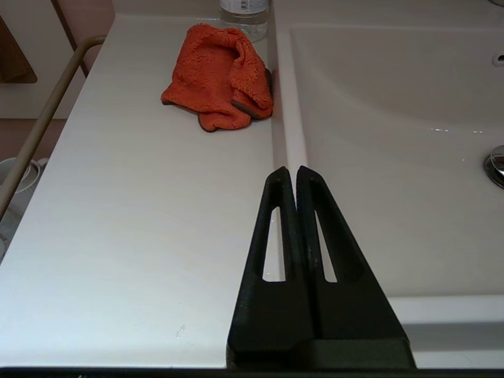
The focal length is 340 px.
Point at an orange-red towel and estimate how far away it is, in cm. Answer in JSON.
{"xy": [219, 85], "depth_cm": 36.1}
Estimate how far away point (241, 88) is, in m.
0.347
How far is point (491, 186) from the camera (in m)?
0.407
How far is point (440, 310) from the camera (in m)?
0.209
